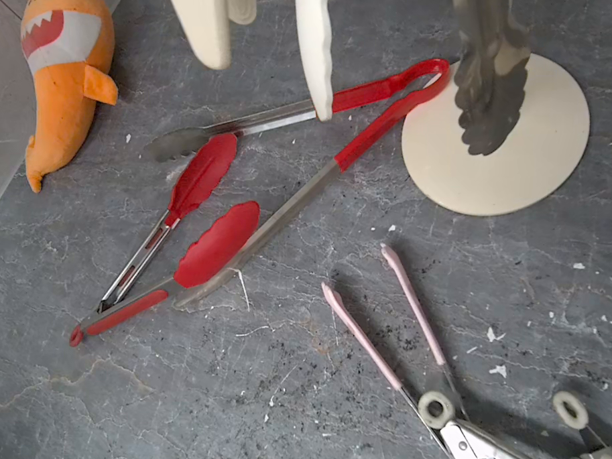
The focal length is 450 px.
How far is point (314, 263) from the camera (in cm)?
39.7
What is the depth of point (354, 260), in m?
0.384
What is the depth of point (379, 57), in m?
0.428
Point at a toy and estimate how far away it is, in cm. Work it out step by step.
Position in the image: (68, 31)
Edge pixels: (34, 84), (113, 81)
Size in the image = sqrt((113 - 34)**2 + (84 - 81)**2) = 79 px
Actual size ~ 8.4 cm
Depth = focal length * actual size / size in the image = 450 * 8.4 / 79 = 47.8 cm
